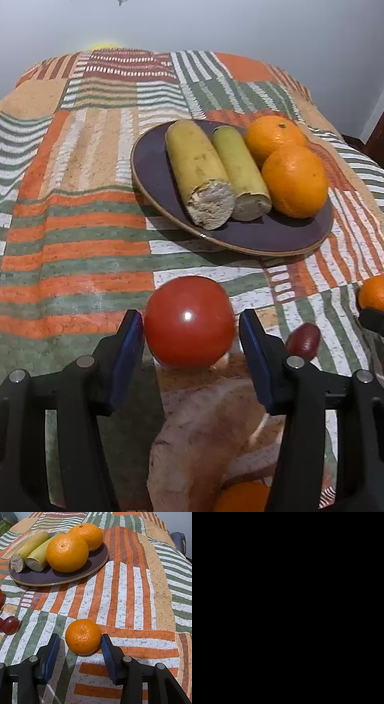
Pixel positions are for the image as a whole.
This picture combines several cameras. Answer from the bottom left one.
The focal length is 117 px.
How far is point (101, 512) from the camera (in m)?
0.333
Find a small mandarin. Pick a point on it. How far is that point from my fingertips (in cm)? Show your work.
Where the fingertips would meet: pixel (80, 641), depth ≈ 12.9 cm
Small mandarin: pixel (83, 634), depth ≈ 10.5 cm
Ahead = object depth − fingertip depth = 10.5 − 12.9 = -2.4 cm
Right of the fingertips ≈ 0.3 cm
Down from the fingertips ≈ -1.3 cm
Straight-line distance = √(ahead² + right² + down²) = √((-2.4)² + 0.3² + (-1.3)²) = 2.7 cm
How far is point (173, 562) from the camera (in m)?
0.171
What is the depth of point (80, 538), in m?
0.149
